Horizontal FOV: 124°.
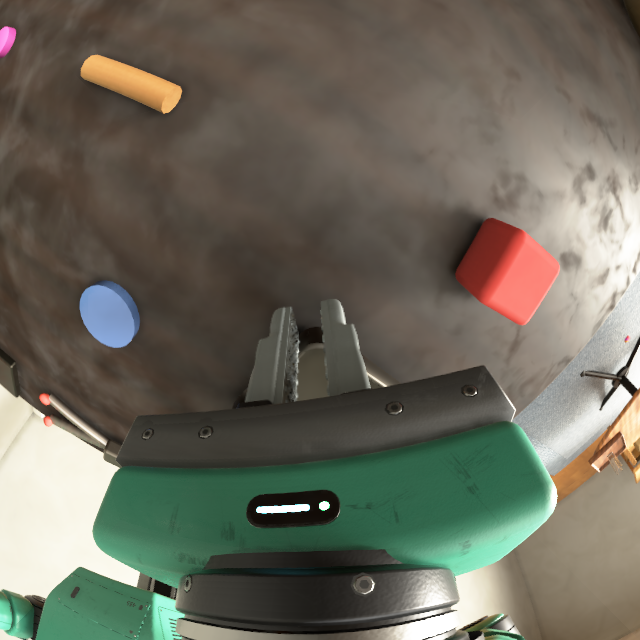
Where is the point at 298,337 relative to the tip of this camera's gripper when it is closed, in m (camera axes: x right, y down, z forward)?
(-0.006, 0.010, 0.002)

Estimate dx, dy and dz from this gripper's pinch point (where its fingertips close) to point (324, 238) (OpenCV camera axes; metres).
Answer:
(0.008, -0.043, -0.011)

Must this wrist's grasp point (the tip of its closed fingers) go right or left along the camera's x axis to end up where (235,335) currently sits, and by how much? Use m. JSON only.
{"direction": "left", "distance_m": 0.047}

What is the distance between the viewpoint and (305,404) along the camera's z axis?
0.252 feet

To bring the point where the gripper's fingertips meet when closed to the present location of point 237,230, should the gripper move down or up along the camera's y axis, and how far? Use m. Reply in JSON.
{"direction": "up", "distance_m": 0.047}

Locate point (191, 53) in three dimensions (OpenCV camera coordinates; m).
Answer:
(-0.066, -0.137, 0.098)

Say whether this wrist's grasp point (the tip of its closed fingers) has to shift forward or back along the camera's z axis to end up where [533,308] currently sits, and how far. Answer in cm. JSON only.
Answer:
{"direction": "back", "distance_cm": 2.9}

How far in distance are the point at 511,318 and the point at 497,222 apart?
0.176 feet

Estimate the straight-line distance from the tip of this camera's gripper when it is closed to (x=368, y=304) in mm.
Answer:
37

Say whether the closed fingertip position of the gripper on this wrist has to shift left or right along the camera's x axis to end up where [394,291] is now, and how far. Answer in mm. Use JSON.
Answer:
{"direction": "right", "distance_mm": 50}

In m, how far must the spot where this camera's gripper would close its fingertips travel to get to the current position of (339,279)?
0.028

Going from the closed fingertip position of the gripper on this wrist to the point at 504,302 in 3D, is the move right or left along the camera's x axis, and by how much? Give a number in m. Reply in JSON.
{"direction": "right", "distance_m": 0.102}

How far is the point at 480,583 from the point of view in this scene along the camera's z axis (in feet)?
7.245

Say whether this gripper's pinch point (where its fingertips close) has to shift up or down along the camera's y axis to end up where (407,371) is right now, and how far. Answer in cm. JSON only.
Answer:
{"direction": "down", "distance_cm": 3.7}

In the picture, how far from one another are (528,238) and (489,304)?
4.0 cm

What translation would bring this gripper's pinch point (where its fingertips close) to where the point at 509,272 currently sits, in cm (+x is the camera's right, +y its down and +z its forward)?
(10.0, -2.3, -4.0)

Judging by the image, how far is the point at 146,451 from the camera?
68mm

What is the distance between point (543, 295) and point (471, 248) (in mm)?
51

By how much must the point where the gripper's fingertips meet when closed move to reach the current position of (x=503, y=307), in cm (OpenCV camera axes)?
(10.3, -0.6, -2.9)

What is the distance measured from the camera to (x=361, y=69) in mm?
109
